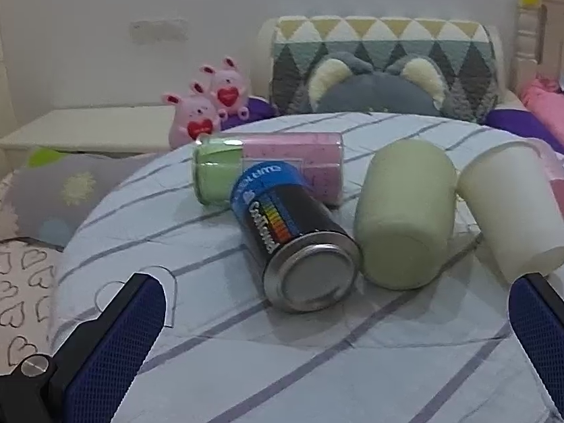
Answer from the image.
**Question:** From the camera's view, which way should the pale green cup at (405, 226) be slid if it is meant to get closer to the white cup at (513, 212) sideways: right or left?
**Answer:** right

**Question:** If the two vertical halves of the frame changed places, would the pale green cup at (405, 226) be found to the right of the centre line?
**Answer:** no

